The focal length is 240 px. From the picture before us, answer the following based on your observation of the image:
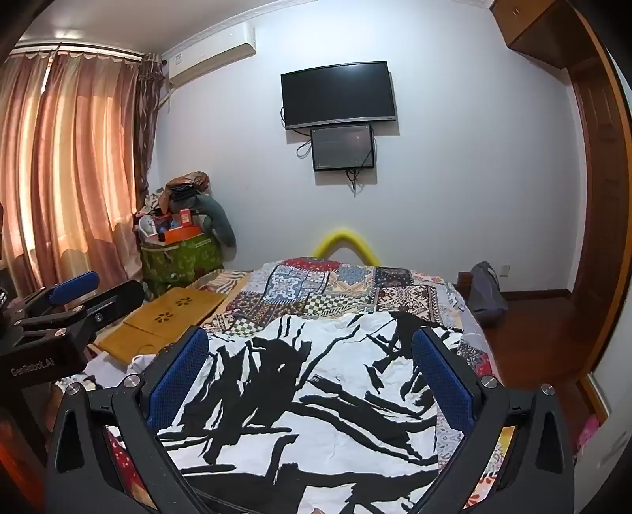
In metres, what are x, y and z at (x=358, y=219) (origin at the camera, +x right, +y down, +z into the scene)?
(0.336, -0.290, 1.627)

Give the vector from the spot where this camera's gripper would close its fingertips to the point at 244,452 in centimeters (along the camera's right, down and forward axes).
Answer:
(-8.2, 20.3, 10.1)

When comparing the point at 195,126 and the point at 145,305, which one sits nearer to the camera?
the point at 145,305

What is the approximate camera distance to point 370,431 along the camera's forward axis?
0.899ft

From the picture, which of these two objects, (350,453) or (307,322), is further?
(307,322)

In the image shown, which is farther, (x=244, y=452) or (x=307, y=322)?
(x=307, y=322)

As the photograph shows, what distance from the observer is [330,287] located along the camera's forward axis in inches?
34.95

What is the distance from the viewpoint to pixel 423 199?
145.9cm

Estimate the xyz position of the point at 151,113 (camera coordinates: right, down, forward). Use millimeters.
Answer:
(-1448, -1367, 1588)

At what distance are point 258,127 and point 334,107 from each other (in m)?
0.588

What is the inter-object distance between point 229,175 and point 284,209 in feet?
1.759

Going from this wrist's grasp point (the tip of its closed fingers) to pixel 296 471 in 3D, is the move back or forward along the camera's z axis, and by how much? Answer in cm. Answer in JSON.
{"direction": "forward", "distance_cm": 7.7}

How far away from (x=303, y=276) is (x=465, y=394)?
0.890 meters

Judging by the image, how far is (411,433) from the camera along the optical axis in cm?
26.9

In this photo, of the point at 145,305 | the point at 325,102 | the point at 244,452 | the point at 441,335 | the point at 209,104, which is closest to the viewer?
the point at 244,452

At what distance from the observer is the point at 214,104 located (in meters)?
1.596

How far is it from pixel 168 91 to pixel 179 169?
0.856 m

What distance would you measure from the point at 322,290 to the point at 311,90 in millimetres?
1318

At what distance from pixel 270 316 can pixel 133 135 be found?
205.9 centimetres

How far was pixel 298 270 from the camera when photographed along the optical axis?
97.4 cm

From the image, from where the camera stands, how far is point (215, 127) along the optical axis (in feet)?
5.450

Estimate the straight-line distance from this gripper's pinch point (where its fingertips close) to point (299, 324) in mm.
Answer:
488

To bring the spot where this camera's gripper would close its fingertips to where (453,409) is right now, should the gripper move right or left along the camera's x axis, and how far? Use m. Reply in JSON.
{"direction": "right", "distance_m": 0.055}

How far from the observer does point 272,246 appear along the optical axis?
1871mm

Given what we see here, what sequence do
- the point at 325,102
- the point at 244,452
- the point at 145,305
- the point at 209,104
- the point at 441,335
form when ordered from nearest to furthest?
the point at 244,452 → the point at 441,335 → the point at 145,305 → the point at 325,102 → the point at 209,104

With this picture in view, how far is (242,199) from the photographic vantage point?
1809 mm

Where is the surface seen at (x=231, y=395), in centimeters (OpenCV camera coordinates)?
(-13.4, 23.1, 36.2)
